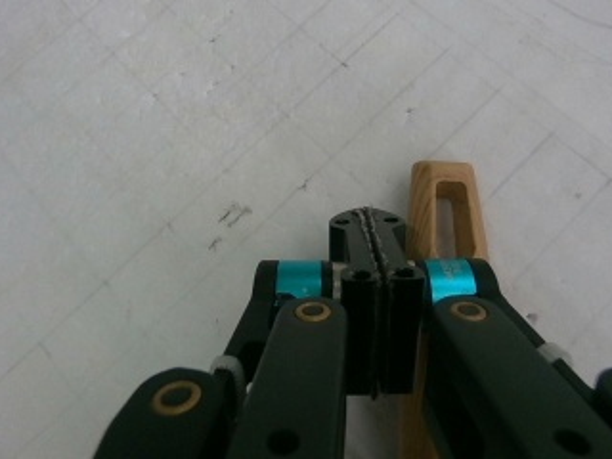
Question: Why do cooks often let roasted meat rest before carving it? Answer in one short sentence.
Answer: Resting helps the meat hold on to more of its juices when it is cut.

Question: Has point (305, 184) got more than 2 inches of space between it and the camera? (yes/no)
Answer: yes

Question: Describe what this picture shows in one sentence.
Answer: A black robotic gripper with shiny blue-green bands is above a pale, scuffed surface, with a slotted wooden piece lying beside and partly beneath it.

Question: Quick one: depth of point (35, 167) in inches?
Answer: approx. 5 inches

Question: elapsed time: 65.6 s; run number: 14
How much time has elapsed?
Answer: The elapsed time is 65.6 s.

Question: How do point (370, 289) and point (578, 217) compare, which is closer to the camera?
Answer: point (370, 289)

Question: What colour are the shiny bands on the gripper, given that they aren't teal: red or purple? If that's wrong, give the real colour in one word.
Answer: Teal

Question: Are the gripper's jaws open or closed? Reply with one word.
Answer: Closed

